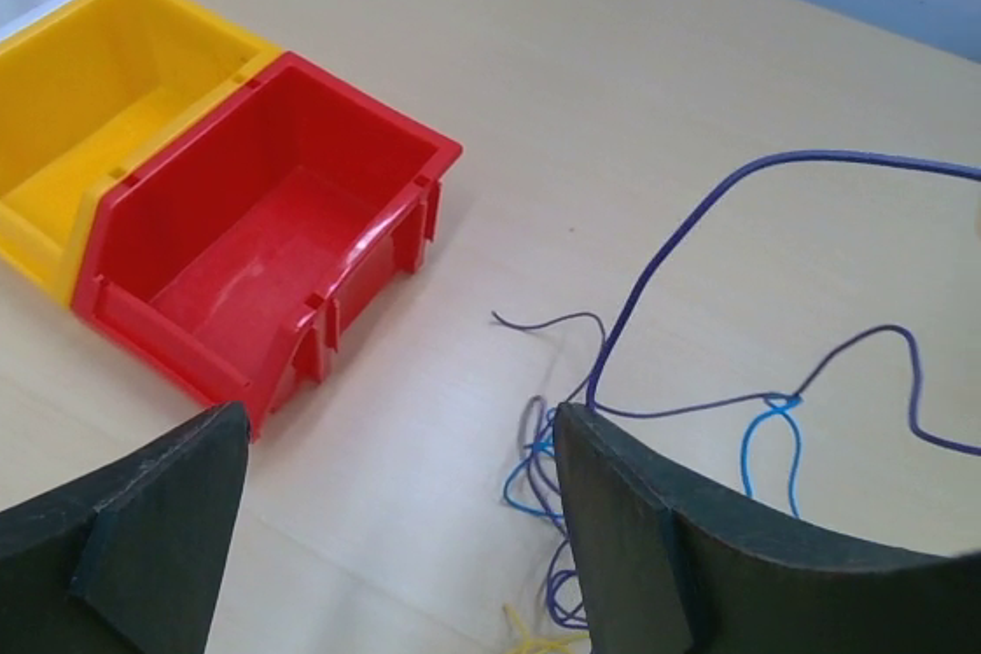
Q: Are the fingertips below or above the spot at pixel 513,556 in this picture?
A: above
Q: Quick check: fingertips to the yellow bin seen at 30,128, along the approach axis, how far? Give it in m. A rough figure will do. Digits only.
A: 0.26
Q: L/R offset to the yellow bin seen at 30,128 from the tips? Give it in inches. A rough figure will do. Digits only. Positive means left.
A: 9
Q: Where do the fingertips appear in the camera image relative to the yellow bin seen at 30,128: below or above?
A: below
